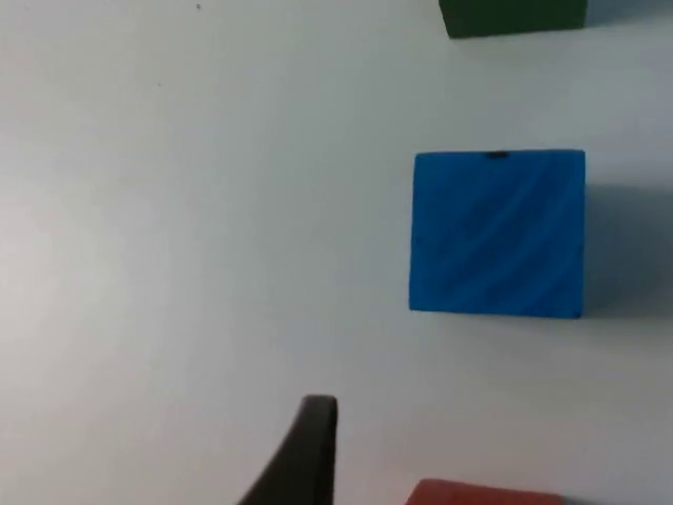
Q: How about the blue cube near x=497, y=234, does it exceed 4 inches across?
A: no
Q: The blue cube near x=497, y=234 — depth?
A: 18.7 centimetres
